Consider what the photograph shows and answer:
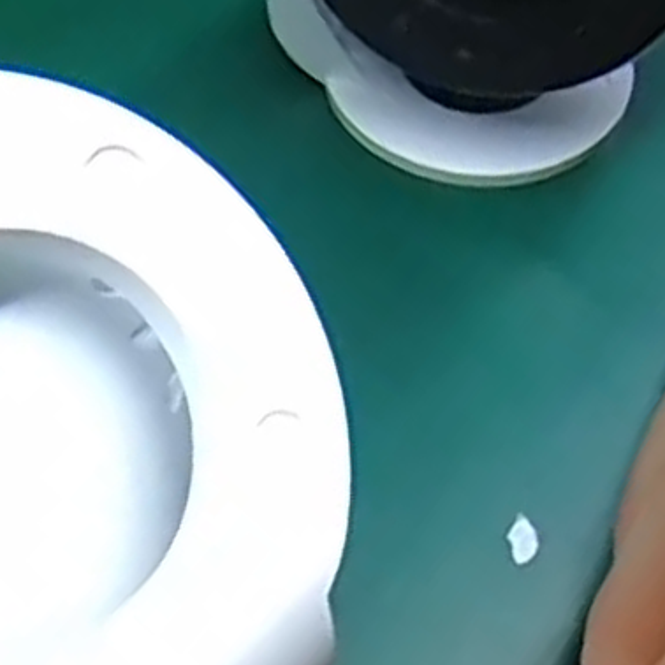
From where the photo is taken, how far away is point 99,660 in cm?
13.9

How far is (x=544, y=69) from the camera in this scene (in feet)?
0.868

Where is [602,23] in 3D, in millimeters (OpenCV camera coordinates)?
(60, -68, 253)

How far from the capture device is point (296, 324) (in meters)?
0.160

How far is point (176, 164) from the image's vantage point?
6.07 inches

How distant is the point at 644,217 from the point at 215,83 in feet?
0.397

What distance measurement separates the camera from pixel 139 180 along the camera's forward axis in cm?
15.0

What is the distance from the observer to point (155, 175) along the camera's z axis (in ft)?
0.498

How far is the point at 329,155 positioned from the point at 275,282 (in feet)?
0.546

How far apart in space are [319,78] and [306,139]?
1.7 centimetres

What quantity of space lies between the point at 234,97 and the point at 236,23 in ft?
0.066

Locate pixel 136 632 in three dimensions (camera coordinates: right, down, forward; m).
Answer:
(-0.023, 0.034, 0.142)

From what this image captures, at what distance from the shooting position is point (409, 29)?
271mm

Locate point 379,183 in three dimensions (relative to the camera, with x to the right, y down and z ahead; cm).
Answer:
(1.3, -4.1, 31.9)

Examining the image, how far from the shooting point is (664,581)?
0.121 metres

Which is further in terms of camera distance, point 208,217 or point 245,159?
point 245,159

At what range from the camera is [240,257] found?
0.157 metres

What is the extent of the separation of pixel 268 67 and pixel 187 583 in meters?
0.199
